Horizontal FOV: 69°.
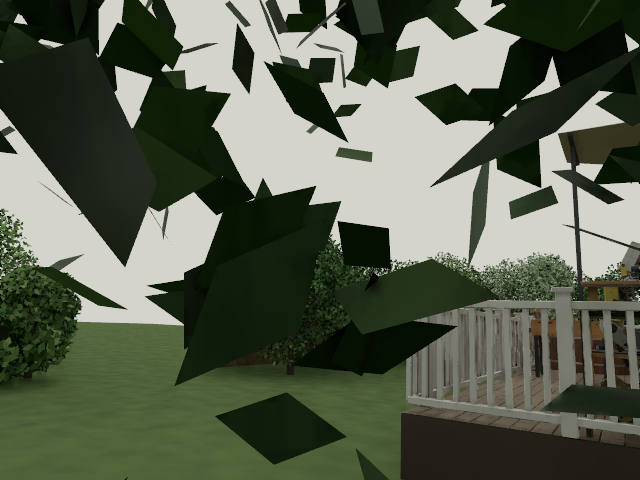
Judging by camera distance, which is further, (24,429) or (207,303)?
(24,429)

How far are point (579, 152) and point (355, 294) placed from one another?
408.0cm

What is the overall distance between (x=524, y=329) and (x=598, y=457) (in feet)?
2.96

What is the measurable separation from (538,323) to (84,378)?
798.6cm

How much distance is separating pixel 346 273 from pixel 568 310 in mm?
7205

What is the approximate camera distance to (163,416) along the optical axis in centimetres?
559.1

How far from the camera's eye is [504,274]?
15.11 metres

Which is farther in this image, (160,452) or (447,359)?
(447,359)

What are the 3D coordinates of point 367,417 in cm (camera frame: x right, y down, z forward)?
(62.0, 231.6, 605.7)

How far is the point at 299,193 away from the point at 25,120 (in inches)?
8.78

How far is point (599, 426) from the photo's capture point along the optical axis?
304.4 centimetres

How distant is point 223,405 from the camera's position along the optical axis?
6.47 metres

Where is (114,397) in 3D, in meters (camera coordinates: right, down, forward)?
(-2.980, 2.284, 6.732)

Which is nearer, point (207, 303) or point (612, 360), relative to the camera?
point (207, 303)

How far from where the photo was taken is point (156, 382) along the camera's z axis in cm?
844.3

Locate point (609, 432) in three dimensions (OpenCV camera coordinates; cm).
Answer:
(207.2, 137.8, 332.2)

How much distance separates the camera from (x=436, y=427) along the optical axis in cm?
358.8

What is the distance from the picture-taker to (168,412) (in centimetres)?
583.7

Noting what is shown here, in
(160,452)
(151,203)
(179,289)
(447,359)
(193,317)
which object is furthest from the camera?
(447,359)

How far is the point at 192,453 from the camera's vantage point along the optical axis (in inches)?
162.02

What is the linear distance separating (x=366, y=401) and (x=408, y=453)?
12.328ft

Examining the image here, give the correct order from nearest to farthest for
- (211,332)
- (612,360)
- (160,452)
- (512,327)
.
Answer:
(211,332), (612,360), (160,452), (512,327)

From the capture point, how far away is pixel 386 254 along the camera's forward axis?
1.558ft
